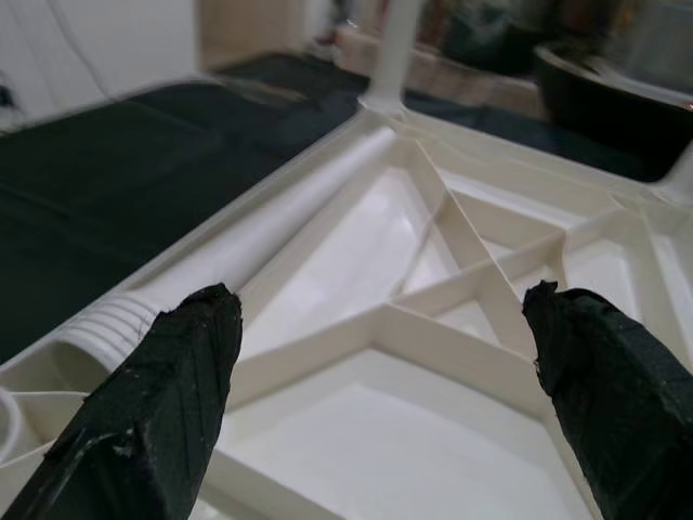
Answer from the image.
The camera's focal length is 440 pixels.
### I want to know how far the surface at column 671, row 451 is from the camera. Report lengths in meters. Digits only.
0.060

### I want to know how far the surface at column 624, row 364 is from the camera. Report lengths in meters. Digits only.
0.070

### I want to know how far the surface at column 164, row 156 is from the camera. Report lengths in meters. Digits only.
0.408

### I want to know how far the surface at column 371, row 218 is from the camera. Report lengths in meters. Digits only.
0.342

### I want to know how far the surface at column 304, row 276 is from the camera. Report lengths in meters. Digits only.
0.273

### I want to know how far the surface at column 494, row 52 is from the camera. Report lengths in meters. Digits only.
0.948

